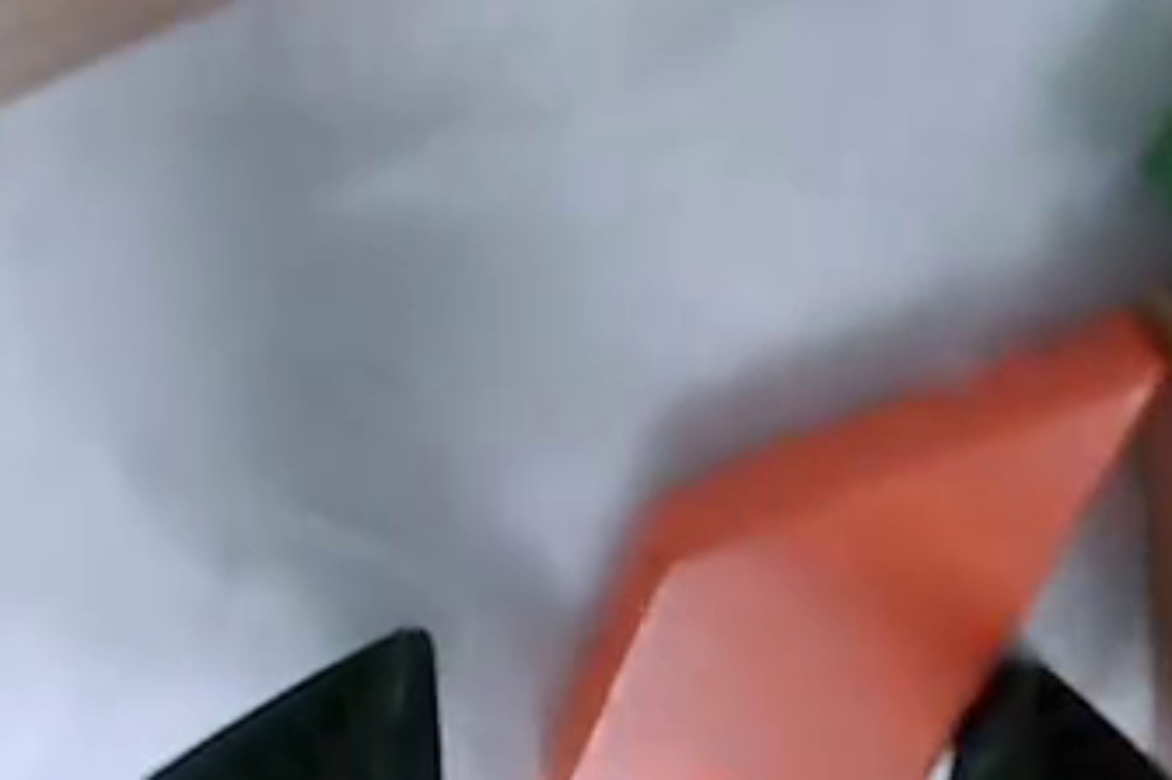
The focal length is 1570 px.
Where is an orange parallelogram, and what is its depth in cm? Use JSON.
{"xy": [830, 673], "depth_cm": 11.8}
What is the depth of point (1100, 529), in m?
0.116
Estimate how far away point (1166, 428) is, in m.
0.108
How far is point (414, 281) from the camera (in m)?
0.108
